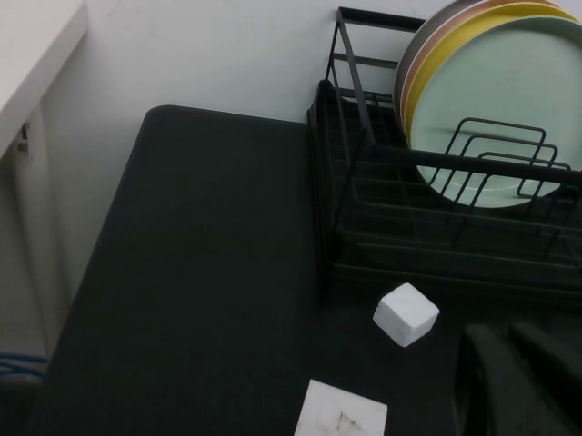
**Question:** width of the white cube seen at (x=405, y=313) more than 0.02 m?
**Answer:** Yes

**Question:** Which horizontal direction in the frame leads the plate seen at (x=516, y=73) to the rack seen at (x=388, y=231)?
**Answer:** left

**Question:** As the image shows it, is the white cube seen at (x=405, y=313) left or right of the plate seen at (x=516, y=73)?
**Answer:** left

